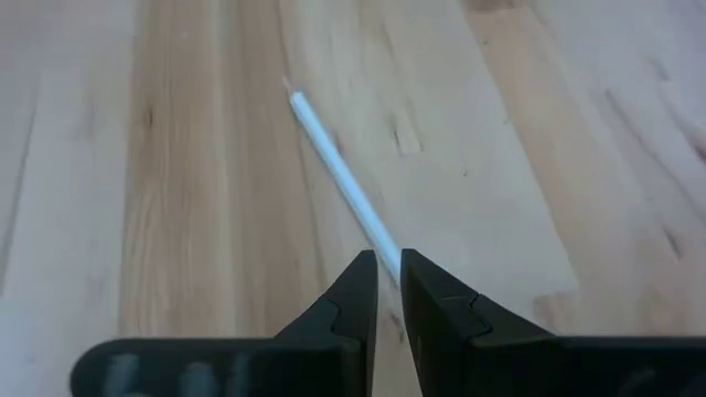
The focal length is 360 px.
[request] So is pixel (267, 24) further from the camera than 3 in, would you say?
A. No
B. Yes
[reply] B
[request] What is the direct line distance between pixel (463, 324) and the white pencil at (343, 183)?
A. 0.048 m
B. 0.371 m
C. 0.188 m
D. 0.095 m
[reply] D
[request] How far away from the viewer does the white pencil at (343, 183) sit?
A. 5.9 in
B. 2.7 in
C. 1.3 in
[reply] A
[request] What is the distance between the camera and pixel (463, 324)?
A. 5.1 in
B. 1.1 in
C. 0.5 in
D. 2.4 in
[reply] D
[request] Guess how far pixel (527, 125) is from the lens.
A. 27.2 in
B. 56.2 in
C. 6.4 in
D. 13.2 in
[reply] C
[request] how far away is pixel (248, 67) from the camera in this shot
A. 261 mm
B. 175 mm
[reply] B
